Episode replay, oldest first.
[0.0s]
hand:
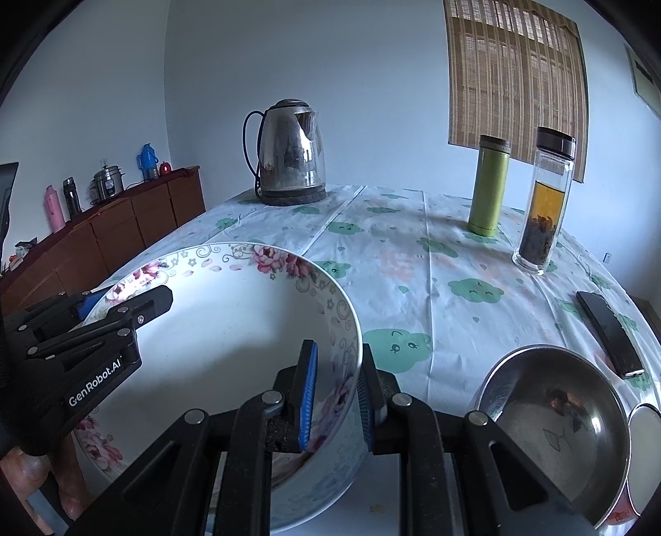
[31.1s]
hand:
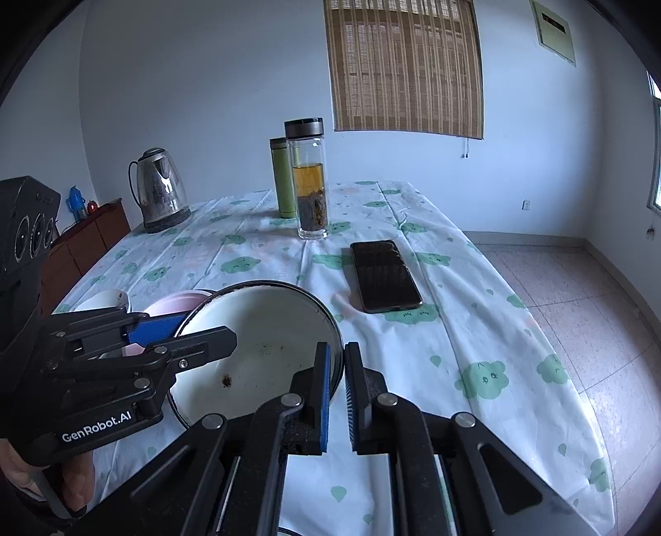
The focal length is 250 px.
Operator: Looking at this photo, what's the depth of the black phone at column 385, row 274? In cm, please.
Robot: Roughly 34.6cm.
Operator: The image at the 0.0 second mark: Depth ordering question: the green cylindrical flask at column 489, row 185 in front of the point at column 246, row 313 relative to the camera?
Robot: no
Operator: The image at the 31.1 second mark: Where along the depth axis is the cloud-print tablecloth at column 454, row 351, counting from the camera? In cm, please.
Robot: That's 23.9cm.
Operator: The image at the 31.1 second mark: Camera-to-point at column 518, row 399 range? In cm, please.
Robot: 17.9cm from the camera.
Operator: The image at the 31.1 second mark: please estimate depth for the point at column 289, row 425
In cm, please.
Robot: Maybe 7.1cm.
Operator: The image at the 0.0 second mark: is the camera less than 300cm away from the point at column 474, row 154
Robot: yes
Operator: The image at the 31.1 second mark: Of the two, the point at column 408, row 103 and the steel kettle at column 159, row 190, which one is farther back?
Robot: I'd go with the point at column 408, row 103.
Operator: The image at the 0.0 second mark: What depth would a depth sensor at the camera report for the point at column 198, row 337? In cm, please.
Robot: Maybe 15.2cm.
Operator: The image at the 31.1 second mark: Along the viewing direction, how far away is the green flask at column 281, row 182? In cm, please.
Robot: Approximately 51.9cm.
